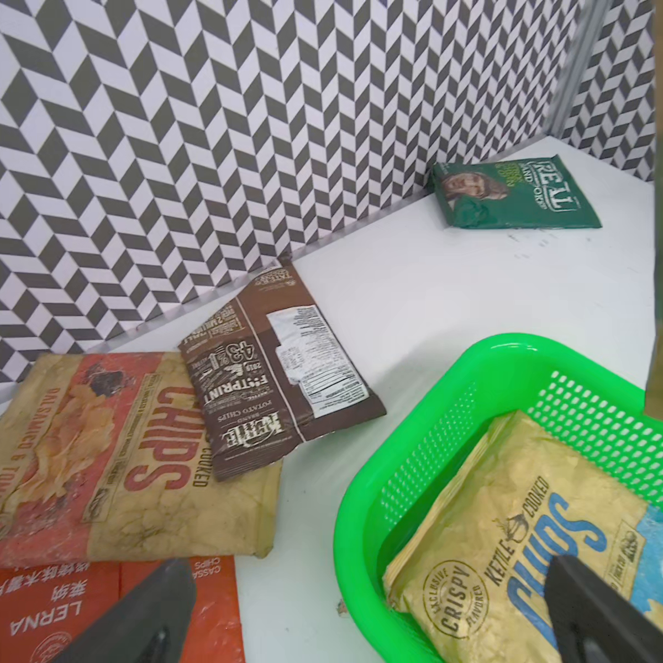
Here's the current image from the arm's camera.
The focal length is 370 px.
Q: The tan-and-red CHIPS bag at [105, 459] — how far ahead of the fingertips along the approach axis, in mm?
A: 189mm.
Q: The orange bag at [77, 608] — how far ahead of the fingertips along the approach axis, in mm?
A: 103mm.
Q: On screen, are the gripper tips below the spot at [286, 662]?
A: No.
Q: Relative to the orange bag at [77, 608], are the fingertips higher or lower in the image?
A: Higher.
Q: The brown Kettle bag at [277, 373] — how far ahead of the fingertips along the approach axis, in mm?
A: 268mm.
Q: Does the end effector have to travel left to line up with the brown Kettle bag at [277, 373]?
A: Yes.
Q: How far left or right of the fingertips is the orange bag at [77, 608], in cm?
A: 20.2cm left.
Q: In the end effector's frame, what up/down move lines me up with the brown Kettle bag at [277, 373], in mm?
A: 104mm down.
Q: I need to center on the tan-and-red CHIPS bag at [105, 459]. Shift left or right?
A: Left.
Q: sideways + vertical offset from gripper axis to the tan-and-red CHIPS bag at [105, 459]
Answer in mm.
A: 215mm left, 140mm down.
